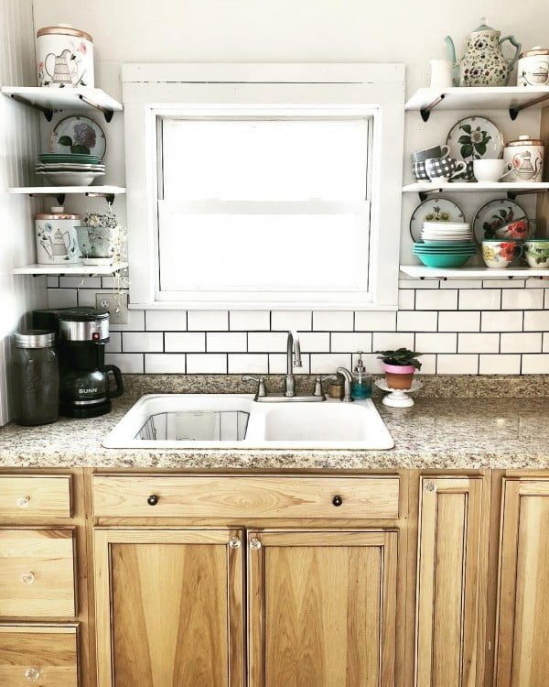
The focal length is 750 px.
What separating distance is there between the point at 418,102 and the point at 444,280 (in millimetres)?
654

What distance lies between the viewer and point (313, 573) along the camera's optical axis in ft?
7.36

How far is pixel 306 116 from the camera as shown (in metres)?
2.75

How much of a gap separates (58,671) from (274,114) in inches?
78.8

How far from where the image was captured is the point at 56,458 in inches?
86.5

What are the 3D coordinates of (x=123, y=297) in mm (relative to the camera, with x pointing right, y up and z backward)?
(-564, 173, -2814)

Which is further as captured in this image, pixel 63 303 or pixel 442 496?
pixel 63 303

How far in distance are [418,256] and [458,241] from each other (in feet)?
0.48

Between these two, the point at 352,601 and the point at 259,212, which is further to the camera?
the point at 259,212

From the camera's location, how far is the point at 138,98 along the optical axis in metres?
2.67

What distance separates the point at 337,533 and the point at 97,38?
190 cm

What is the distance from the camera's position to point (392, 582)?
225 cm

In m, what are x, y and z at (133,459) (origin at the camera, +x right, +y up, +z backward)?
(-0.41, -0.34, -2.19)

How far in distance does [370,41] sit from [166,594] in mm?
1980

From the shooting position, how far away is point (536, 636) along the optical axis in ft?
7.45

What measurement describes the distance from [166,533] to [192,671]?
446 millimetres

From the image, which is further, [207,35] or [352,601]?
[207,35]

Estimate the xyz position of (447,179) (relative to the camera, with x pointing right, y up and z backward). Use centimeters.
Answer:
(58, 55, -251)

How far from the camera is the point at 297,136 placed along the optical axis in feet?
9.16

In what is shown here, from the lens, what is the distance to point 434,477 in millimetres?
2201

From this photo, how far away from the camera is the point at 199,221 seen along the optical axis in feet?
9.34
